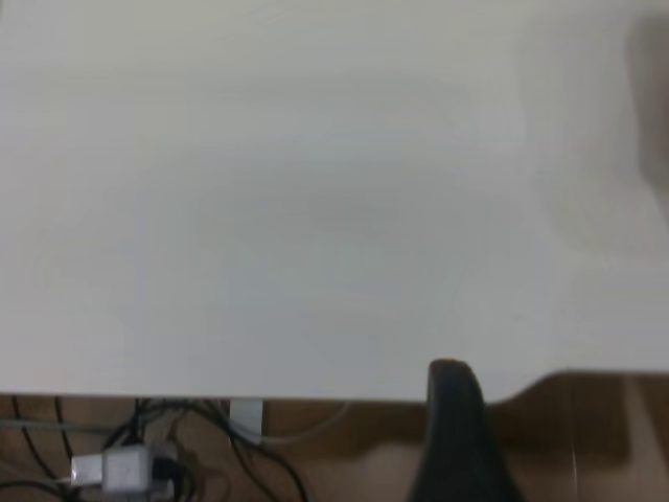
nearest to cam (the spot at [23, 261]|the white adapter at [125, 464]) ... The spot at [23, 261].
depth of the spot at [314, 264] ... 471 mm.
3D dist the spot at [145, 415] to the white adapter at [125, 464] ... 156 mm.
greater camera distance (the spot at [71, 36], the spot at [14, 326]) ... The spot at [71, 36].
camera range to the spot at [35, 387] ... 440 mm.
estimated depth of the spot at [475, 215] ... 485 mm.
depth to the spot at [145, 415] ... 1152 mm.
